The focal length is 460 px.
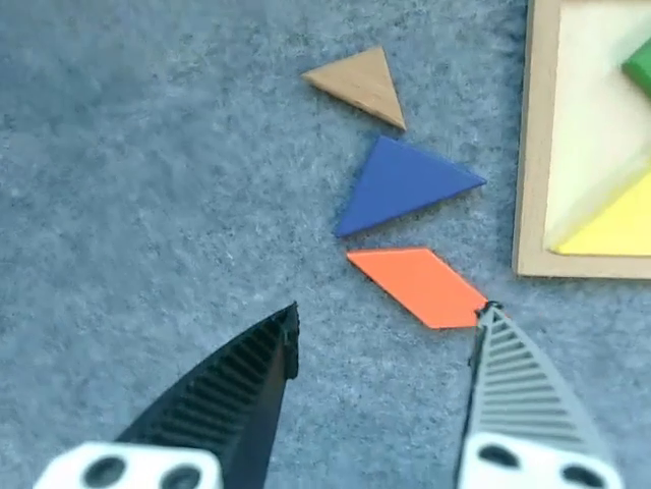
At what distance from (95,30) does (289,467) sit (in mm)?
219

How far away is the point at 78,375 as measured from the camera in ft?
0.761

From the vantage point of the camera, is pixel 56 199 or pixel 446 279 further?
pixel 56 199

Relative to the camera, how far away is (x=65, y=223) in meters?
0.217

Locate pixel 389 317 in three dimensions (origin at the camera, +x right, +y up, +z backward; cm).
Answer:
(2.9, -3.2, -20.5)

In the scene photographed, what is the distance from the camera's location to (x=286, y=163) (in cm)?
19.9

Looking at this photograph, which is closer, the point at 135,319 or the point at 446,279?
the point at 446,279

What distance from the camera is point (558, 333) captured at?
19.7 centimetres

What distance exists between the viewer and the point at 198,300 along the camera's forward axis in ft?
0.706

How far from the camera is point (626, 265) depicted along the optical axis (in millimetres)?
181

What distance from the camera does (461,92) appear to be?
18.6cm

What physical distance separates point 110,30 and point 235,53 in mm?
57

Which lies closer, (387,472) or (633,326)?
(633,326)

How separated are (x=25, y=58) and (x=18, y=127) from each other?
0.102 ft

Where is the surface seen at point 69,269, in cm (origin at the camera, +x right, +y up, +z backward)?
(-12.2, -1.1, -22.1)

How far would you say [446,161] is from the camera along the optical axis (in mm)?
191

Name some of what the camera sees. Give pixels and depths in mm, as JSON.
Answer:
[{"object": "blue triangle", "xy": [403, 182], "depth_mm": 185}, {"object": "tan triangle", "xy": [362, 85], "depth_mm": 181}]

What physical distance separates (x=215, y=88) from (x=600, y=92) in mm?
155
